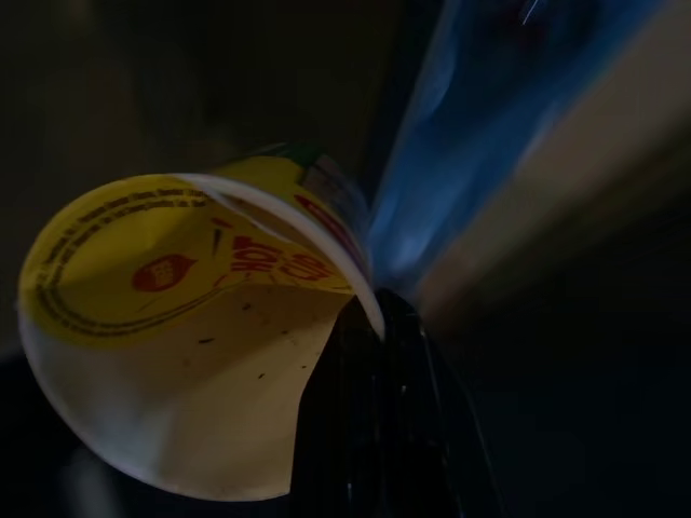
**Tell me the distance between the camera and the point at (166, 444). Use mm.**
Approx. 106 mm

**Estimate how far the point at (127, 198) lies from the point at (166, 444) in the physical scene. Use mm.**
Approx. 62 mm

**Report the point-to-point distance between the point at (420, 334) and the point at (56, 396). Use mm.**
Approx. 73 mm

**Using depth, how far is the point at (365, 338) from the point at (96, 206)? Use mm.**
Approx. 55 mm

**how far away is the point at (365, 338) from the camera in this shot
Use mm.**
Approx. 80 mm

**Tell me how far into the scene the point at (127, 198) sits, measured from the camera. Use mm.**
Approx. 81 mm

